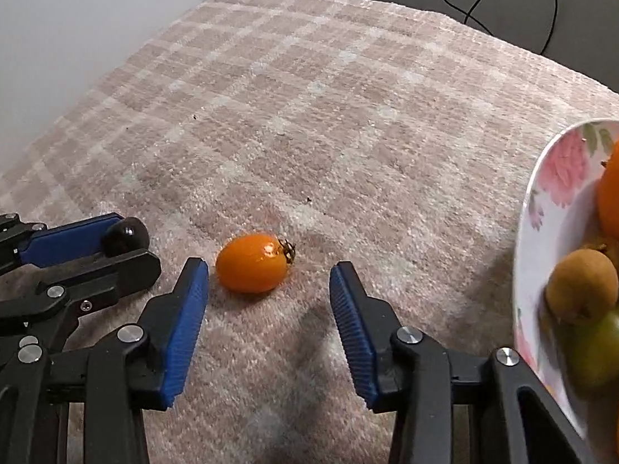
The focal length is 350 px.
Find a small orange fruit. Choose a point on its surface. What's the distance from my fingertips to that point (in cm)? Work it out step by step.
Where the fingertips would meet: at (267, 277), depth ≈ 12.9 cm
Small orange fruit: at (255, 263), depth ≈ 12.8 cm
Forward = object depth - fingertip depth = 12.8 - 12.9 = -0.1 cm
Right of the fingertips ≈ -0.5 cm
Down from the fingertips ≈ -0.6 cm
Straight-line distance = sqrt(forward^2 + right^2 + down^2) = sqrt((-0.1)^2 + (-0.5)^2 + (-0.6)^2) = 0.8 cm
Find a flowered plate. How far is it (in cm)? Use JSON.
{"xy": [542, 220], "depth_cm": 9.4}
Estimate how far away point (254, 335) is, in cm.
12.4
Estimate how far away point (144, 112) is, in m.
0.23
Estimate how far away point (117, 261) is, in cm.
13.1
